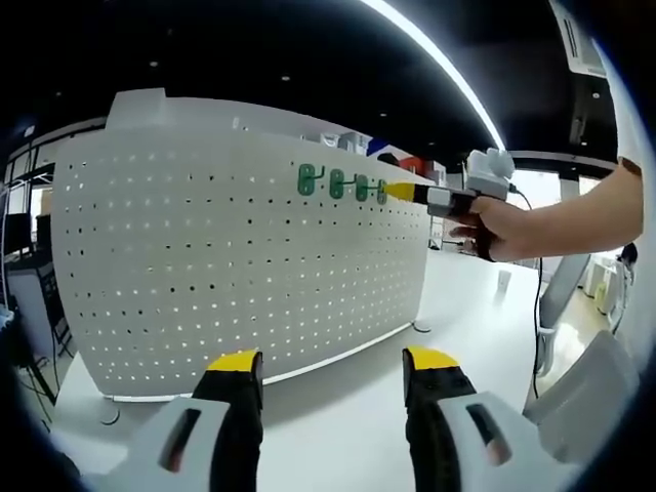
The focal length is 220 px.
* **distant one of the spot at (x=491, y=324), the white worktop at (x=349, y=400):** The spot at (x=491, y=324).
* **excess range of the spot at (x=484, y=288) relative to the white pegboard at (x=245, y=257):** 0.543 meters.
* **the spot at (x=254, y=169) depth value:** 0.242 meters.
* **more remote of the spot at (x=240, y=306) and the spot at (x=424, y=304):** The spot at (x=424, y=304).
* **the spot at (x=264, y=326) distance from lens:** 0.285 meters.
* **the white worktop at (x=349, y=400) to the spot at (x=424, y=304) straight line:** 0.478 meters.
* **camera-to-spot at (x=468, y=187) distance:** 0.247 meters.
